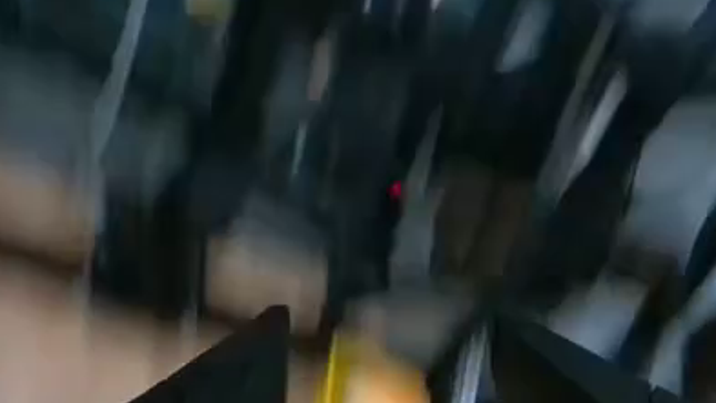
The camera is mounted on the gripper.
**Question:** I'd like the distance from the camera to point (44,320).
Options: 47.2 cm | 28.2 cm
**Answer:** 47.2 cm

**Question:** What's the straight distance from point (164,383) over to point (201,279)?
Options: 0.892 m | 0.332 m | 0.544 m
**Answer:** 0.544 m

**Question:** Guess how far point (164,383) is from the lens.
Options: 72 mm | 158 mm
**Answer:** 72 mm

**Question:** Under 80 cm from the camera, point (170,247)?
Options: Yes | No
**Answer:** Yes

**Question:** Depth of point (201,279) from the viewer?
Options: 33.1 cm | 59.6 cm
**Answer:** 59.6 cm

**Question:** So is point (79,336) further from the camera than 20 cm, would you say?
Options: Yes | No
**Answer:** Yes

